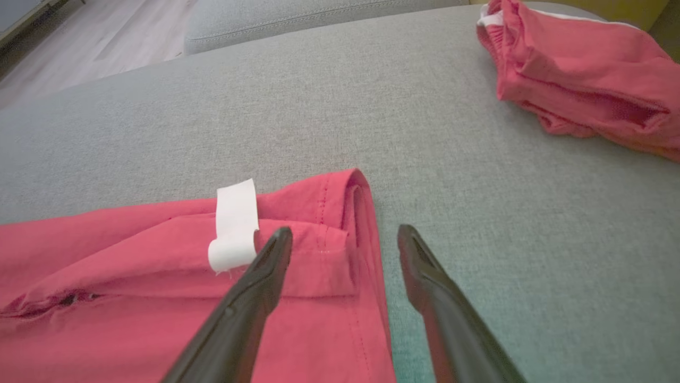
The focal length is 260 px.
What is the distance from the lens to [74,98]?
12.63 inches

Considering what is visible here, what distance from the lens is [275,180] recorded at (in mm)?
192

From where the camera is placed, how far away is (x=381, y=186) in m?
0.179

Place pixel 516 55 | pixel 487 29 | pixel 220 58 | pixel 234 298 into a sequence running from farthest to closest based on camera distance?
pixel 220 58 → pixel 487 29 → pixel 516 55 → pixel 234 298

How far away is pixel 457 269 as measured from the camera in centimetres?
15.0

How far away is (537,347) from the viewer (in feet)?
0.426

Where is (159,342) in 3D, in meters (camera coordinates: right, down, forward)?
(-0.103, 0.074, 0.145)

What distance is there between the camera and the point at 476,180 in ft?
0.570

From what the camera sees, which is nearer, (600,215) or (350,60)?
(600,215)

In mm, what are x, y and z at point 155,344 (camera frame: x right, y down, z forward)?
(-105, 75, 144)

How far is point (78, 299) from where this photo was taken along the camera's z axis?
0.159 meters

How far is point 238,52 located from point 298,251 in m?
0.293

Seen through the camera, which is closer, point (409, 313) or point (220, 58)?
point (409, 313)

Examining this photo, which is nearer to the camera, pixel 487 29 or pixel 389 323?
pixel 389 323

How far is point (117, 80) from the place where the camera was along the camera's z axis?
0.329m

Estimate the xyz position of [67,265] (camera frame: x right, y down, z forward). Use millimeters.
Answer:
(-187, 36, 171)

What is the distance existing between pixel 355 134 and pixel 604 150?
17.6 cm

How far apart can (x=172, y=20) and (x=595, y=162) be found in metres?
1.972

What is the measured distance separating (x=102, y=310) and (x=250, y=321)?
154 mm

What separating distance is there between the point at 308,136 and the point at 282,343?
0.487 ft

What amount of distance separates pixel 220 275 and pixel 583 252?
0.209 m

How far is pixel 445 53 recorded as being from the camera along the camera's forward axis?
0.814 feet

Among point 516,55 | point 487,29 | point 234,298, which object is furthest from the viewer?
point 487,29
